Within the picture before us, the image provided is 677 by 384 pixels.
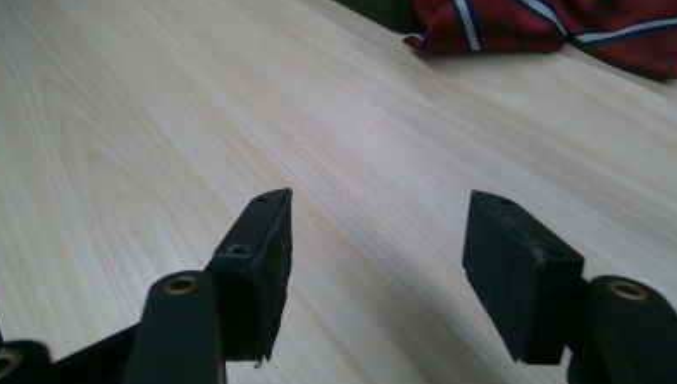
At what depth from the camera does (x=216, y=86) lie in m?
0.206

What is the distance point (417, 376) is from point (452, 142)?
94 mm

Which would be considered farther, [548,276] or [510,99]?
[510,99]

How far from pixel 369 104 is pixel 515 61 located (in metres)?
0.072

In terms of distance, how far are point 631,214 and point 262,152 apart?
0.502ft

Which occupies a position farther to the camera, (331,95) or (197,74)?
(197,74)

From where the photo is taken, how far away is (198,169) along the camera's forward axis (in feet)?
0.599

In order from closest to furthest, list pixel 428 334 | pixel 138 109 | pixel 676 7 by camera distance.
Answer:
pixel 428 334
pixel 676 7
pixel 138 109

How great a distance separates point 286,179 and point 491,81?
105mm

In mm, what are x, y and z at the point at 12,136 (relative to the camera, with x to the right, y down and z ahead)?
(-191, -32, 220)

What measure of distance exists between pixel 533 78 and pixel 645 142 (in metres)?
0.051

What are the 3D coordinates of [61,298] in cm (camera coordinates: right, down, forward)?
(-12.2, 4.7, 16.5)

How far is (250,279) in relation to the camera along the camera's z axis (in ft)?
0.227

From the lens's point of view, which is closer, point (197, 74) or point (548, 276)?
point (548, 276)

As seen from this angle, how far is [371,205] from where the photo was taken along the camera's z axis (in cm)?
15.7

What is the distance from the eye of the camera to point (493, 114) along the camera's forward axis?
0.165 meters

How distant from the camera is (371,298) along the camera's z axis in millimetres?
140

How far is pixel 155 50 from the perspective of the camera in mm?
230

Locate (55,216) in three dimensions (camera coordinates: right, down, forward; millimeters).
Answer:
(-141, 12, 187)

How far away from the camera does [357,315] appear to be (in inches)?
5.45

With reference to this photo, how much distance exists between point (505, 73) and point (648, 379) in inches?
6.06

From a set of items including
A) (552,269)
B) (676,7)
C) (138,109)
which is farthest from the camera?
(138,109)

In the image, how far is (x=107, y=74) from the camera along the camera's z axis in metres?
0.228
